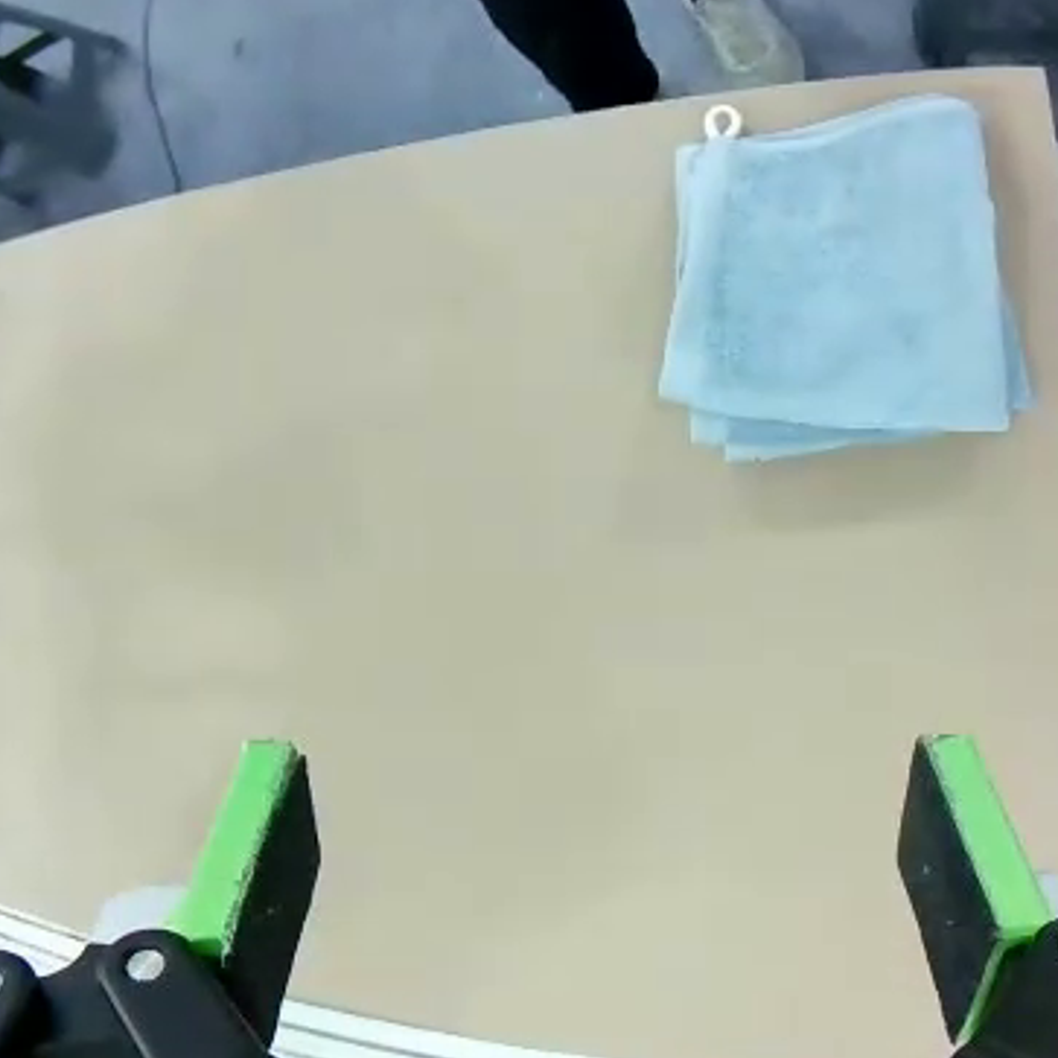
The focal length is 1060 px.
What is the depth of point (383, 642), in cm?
67.7
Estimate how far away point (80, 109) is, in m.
1.985
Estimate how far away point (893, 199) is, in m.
0.552
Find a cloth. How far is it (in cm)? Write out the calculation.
Location: (840, 316)
Edges: (672, 318), (996, 256)
Span in the image = sqrt((996 - 672)**2 + (318 - 256)**2) = 330 px
Real span ~ 18.2 cm
Distance = focal length * real span / span in the image = 1060 * 18.2 / 330 = 58.5 cm
